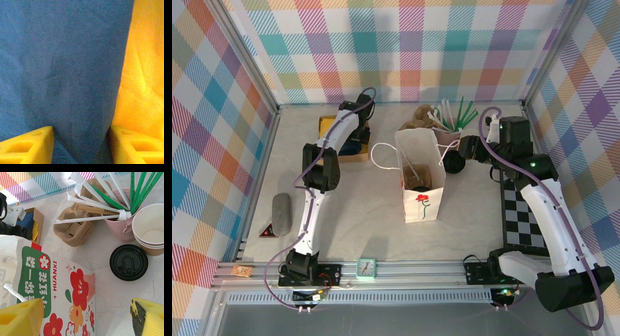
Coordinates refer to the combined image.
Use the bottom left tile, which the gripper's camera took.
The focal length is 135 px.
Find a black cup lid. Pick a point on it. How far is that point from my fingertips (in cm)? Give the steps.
Where the fingertips would meet: at (86, 305), depth ≈ 9.3 cm
Black cup lid: at (129, 261), depth ≈ 34.2 cm
Forward = object depth − fingertip depth = 34.2 − 9.3 = 24.9 cm
Right of the fingertips ≈ 11.2 cm
Down from the fingertips ≈ -1.7 cm
Straight-line distance = √(forward² + right² + down²) = √(24.9² + 11.2² + (-1.7)²) = 27.4 cm
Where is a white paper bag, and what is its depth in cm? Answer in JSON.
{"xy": [62, 291], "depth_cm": 23.1}
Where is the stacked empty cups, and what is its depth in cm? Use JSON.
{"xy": [158, 228], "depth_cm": 32.9}
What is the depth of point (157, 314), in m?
0.066
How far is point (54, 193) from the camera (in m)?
0.621
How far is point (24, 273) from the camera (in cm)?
17.1
